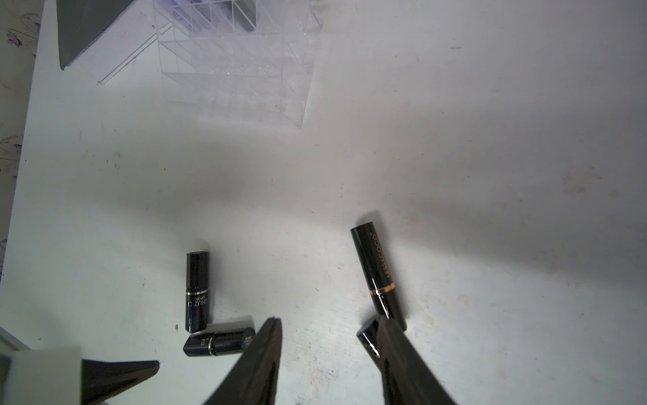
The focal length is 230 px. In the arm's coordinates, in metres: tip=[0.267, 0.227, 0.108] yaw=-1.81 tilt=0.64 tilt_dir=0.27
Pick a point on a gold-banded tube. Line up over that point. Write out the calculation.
Gold-banded tube: pixel (378, 273)
Going straight down, the gripper lands at: (364, 280)
Offset right in the image ~ 0.011 m
Offset up in the image ~ 0.007 m
Image right, in the arm's axes = (cos(yaw), sin(yaw)) = (cos(-1.81), sin(-1.81)) = (-0.237, -0.972)
Image up, in the arm's axes = (-sin(yaw), cos(yaw)) = (0.972, -0.237)
Move = offset right * image right + offset up * image up = 0.011 * (-0.237, -0.972) + 0.007 * (0.972, -0.237) = (0.004, -0.012) m
Goal = tip + move = (0.267, 0.227) + (0.004, -0.012) = (0.271, 0.215) m
Length of the move = sqrt(0.004**2 + (-0.012)**2) = 0.013 m
Lined up before the move (within 0.02 m)? 0.013 < 0.02, so yes
